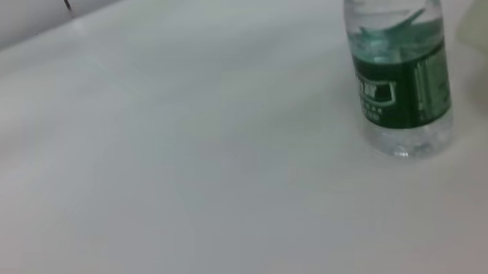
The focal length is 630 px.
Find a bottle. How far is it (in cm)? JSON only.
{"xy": [398, 34], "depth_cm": 38.9}
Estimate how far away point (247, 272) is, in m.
0.390
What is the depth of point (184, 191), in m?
0.474
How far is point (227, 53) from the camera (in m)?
0.643
